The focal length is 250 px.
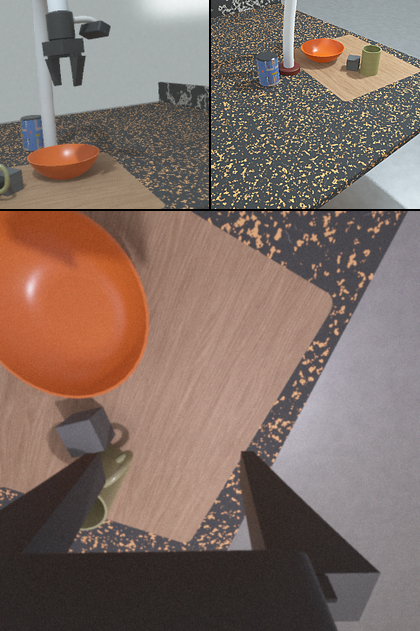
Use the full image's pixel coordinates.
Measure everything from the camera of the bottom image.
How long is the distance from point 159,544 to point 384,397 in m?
1.06

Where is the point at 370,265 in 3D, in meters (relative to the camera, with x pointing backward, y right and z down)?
(-0.287, 0.187, -0.182)

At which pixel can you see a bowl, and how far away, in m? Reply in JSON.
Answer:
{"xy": [68, 304], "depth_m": 0.292}

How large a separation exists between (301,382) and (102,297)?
27.6 centimetres

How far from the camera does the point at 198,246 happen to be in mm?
275

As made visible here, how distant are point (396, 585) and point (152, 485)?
1.95m

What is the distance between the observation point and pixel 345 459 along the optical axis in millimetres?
1157

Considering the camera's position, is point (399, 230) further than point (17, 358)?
Yes

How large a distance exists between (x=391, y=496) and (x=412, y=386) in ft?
1.92

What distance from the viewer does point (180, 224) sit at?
267 mm

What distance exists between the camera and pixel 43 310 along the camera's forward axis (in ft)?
0.96

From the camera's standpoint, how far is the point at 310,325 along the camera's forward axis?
0.31m

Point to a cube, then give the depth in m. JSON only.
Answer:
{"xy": [86, 432], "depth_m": 0.313}

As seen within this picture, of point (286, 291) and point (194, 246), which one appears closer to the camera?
point (194, 246)

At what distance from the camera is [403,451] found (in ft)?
3.77

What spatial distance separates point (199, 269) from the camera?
0.28 m

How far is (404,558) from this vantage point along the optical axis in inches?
56.98

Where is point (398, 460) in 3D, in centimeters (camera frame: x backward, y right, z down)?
(-116.7, 89.2, 18.7)
